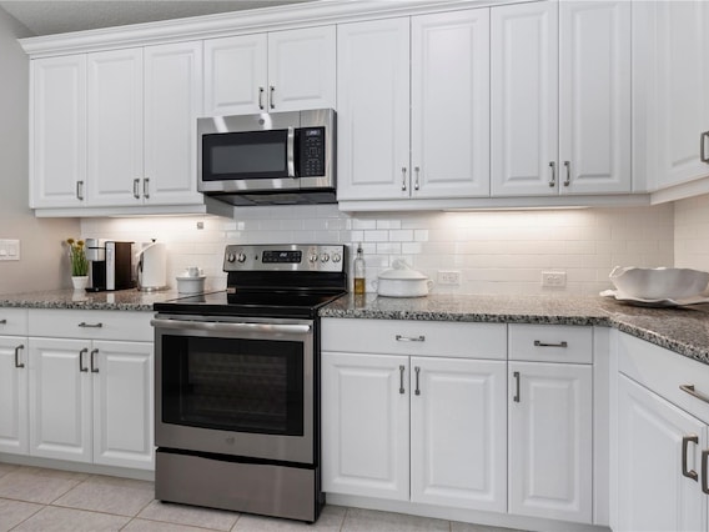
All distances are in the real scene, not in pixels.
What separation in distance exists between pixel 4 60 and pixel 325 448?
279 centimetres

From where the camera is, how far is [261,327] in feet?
5.98

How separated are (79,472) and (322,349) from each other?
61.3 inches

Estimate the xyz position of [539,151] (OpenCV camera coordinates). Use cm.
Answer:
(87, -54, 198)

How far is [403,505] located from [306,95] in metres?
2.02

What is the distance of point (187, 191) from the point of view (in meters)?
2.40

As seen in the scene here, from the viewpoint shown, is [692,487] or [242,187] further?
[242,187]

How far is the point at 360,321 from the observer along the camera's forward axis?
182 centimetres

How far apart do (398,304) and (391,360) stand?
0.99 feet

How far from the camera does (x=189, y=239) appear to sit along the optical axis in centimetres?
276

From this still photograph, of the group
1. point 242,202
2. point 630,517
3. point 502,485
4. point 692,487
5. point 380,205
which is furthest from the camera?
point 242,202

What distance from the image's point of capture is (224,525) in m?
1.83

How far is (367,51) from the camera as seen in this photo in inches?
84.6

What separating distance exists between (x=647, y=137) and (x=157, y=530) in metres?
2.70

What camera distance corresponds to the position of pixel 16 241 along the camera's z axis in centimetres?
258

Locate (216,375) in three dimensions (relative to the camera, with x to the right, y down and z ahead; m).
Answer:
(-0.61, 0.48, 1.91)

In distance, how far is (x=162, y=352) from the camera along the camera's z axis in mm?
1943

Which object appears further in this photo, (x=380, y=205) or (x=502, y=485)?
(x=380, y=205)

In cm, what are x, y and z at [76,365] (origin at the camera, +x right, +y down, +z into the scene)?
(-138, 49, 217)

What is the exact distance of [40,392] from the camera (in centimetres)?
222

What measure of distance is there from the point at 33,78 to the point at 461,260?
2.75 meters

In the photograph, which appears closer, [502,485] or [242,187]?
[502,485]

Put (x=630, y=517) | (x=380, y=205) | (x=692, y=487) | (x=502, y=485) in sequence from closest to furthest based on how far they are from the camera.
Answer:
(x=692, y=487) < (x=630, y=517) < (x=502, y=485) < (x=380, y=205)
